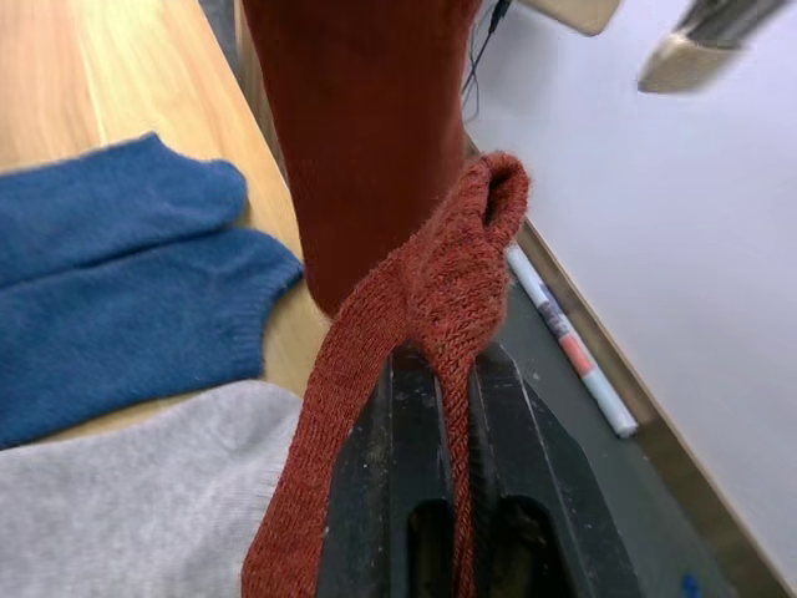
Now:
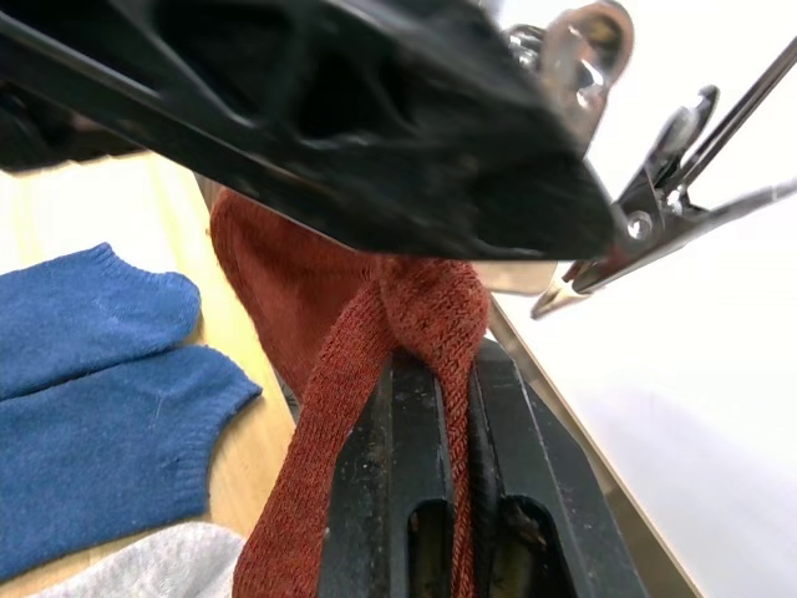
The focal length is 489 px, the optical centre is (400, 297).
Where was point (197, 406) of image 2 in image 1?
[249, 281]
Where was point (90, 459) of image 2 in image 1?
[152, 323]
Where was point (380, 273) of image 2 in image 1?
on the gripper
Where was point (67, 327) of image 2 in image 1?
[123, 209]
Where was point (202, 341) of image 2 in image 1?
[251, 224]
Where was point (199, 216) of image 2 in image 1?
[242, 109]
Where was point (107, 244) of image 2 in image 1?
[154, 133]
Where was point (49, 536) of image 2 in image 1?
[122, 385]
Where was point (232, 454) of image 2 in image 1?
[284, 327]
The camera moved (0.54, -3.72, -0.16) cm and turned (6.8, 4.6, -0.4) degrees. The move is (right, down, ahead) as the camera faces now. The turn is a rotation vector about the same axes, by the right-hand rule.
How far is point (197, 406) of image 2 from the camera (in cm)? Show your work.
Match in image 1: (249, 281)
Lens distortion: small
With the camera's turn undone = (249, 281) rotated by (-6.8, -4.6, 0.4) degrees = (204, 338)
Parallax in y = 338 - 406 = -68 px
Pixels from centre = 338 - 297 = 41 px
Depth = (focal length * move down - pixels from centre * move ahead) / parallax = (489 * (-3.72) - 41 * (-0.16)) / (-68) = (-1819.08 - (-6.56)) / (-68) = -1812.52 / (-68) = 26.7 cm
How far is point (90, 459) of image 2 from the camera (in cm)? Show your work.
Match in image 1: (152, 323)
Lens distortion: small
With the camera's turn undone = (152, 323) rotated by (-6.8, -4.6, 0.4) degrees = (96, 382)
Parallax in y = 382 - 459 = -77 px
Pixels from centre = 382 - 297 = 85 px
Depth = (focal length * move down - pixels from centre * move ahead) / parallax = (489 * (-3.72) - 85 * (-0.16)) / (-77) = (-1819.08 - (-13.6)) / (-77) = -1805.48 / (-77) = 23.4 cm
